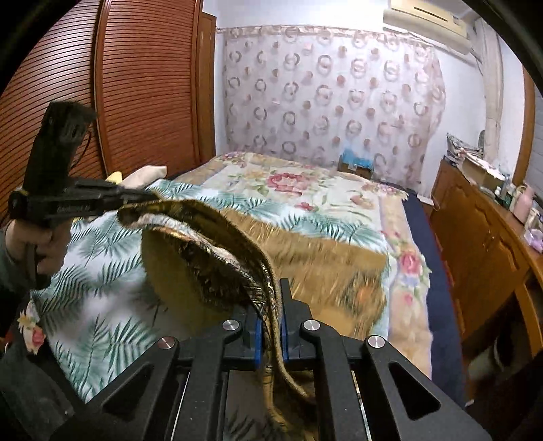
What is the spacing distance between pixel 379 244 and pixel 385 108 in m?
1.801

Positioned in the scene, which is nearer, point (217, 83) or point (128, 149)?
point (128, 149)

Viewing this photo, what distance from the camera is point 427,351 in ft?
1.304

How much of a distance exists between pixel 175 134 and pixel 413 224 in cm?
146.4

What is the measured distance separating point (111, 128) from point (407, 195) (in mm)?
1749

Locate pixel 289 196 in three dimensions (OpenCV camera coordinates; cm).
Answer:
(9.0, -17.1, 104.7)

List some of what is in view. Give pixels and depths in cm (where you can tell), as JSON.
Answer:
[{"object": "slatted wooden wardrobe", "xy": [136, 85], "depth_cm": 69.8}, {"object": "cloth", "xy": [322, 271], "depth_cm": 27.4}, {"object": "garment", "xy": [210, 251]}]

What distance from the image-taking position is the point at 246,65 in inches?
65.26

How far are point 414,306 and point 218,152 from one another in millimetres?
2427

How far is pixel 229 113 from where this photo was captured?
2037mm

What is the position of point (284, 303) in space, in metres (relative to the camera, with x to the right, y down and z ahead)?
(0.006, 0.035, 0.096)

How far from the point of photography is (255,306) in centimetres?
9.8

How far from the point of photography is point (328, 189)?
44.92 inches

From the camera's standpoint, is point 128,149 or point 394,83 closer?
point 128,149

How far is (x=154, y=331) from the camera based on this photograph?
0.208 m

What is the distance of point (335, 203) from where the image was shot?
3.333 ft

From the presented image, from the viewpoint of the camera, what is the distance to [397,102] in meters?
1.373

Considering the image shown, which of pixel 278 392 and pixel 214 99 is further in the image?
pixel 214 99
